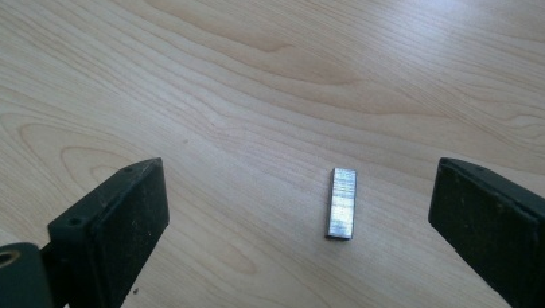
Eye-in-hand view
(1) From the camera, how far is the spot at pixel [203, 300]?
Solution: Approximately 13.9 cm.
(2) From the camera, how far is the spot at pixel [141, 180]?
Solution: Approximately 8.0 cm.
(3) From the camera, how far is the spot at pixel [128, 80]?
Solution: Approximately 18.1 cm.
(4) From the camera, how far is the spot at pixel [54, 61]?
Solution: Approximately 18.4 cm.
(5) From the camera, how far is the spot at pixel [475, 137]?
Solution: Approximately 17.4 cm.
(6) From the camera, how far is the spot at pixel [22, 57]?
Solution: Approximately 18.5 cm.
